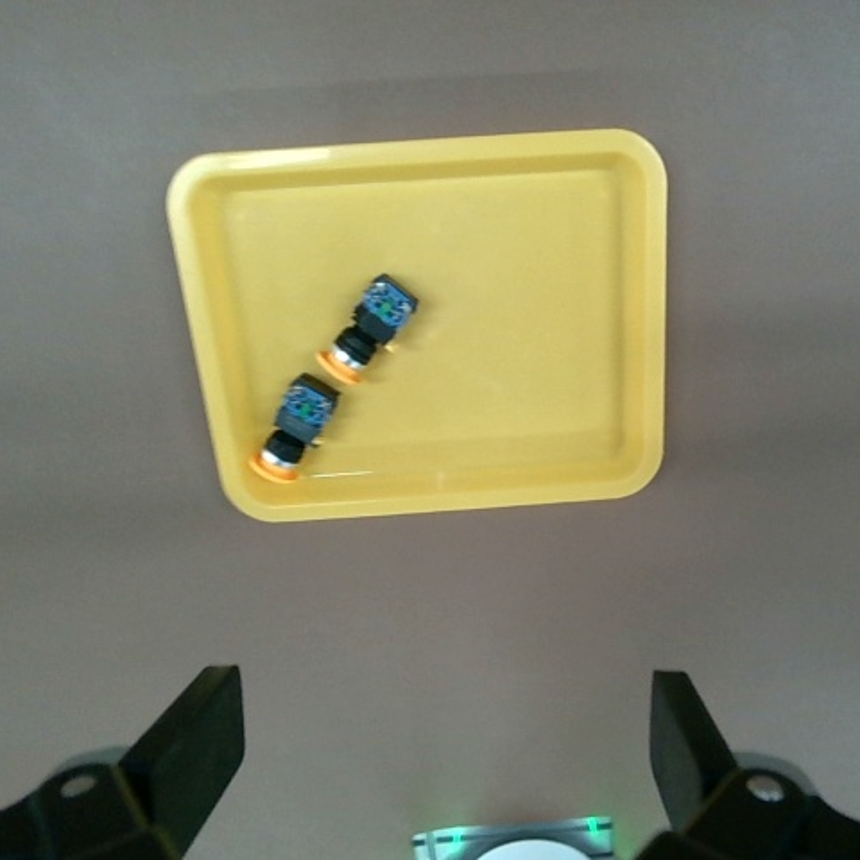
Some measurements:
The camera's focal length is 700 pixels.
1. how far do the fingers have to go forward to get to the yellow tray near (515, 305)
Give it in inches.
14.5 inches or so.
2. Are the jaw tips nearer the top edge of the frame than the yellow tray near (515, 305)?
No.
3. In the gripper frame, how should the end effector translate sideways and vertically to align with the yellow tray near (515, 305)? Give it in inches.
The gripper should go 1.0 inches to the right and 4.4 inches up.
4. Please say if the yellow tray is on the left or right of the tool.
Looks like right.
